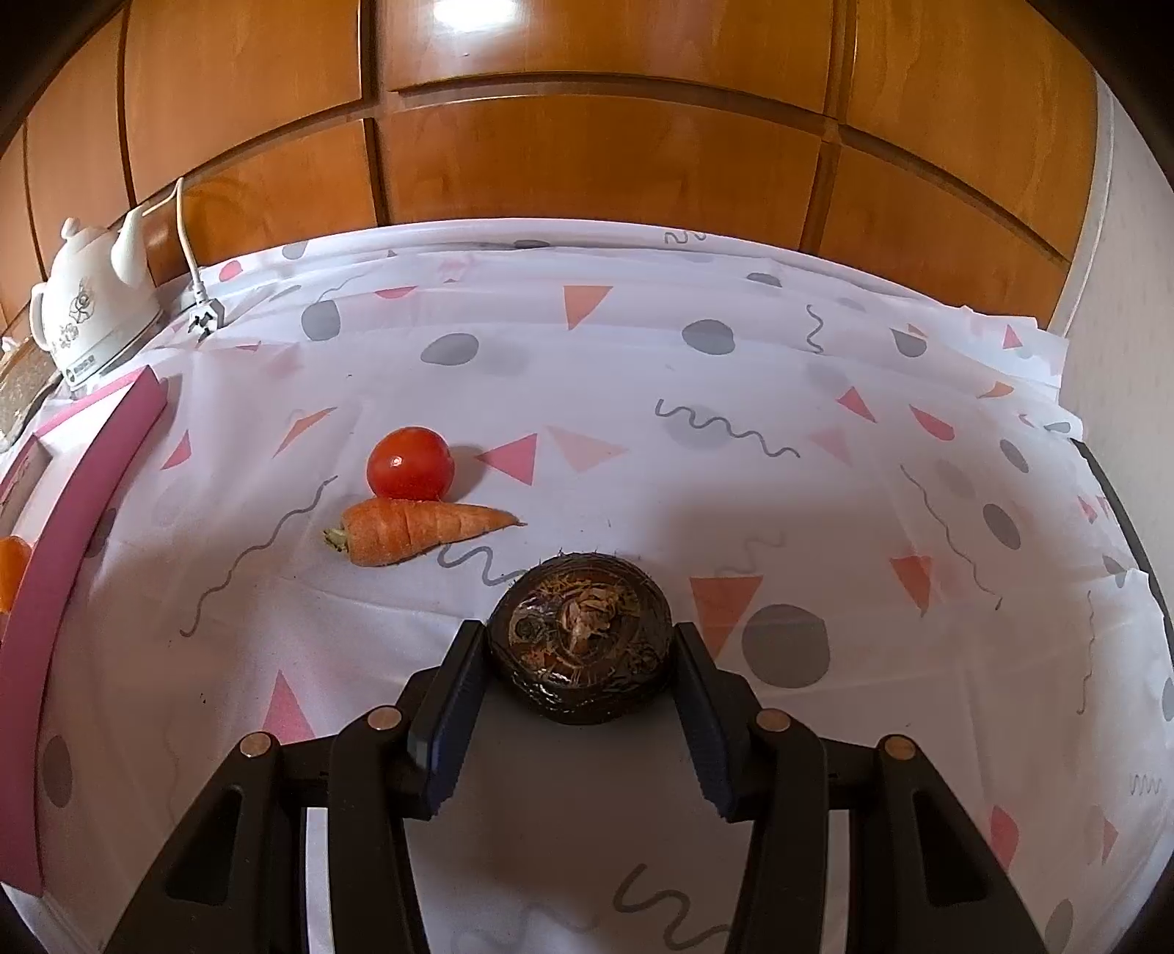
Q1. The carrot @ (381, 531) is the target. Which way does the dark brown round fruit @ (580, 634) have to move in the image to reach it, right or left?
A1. Left

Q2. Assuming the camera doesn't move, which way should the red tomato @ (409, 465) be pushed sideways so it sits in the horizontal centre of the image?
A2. Right

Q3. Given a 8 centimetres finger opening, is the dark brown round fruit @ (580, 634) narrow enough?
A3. Yes

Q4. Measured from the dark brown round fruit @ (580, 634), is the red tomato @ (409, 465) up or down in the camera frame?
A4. Up

